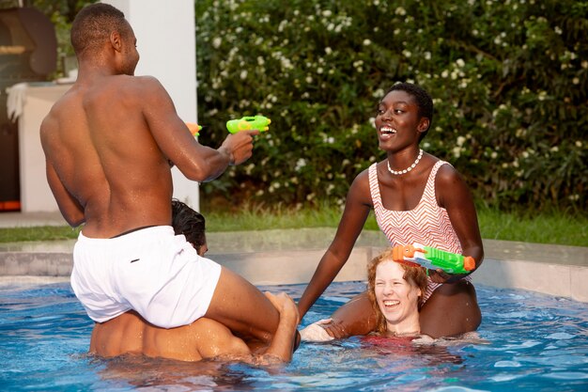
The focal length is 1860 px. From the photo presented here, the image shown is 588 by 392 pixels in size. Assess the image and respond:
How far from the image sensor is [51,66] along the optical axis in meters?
23.5

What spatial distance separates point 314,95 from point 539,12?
302 cm

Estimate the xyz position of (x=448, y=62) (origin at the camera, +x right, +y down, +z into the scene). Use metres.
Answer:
(1.73, -1.49, 20.89)

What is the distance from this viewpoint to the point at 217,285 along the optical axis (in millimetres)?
7873

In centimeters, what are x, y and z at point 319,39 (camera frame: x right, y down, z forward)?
(30, -178, 2131)

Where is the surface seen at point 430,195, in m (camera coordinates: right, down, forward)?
(0.74, -0.01, 10.07)

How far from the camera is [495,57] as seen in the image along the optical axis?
67.5 feet

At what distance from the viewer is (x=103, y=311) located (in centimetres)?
825

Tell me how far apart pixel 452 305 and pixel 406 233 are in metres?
0.47

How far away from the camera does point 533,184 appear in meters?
19.9

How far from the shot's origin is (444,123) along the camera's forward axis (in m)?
20.0

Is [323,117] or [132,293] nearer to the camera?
[132,293]

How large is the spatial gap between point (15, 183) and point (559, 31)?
6.97 m

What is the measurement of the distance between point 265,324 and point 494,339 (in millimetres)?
2303

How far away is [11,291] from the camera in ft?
44.3

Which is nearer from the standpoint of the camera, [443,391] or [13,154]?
[443,391]

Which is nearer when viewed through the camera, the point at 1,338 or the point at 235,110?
the point at 1,338

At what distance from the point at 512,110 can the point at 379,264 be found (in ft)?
32.8

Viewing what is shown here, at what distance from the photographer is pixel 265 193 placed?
72.0 ft

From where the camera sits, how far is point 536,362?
9.12 metres

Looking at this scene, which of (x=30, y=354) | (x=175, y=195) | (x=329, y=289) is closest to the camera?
(x=30, y=354)

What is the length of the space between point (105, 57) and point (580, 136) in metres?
12.3

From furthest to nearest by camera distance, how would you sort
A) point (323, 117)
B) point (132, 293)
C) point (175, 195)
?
point (323, 117) → point (175, 195) → point (132, 293)
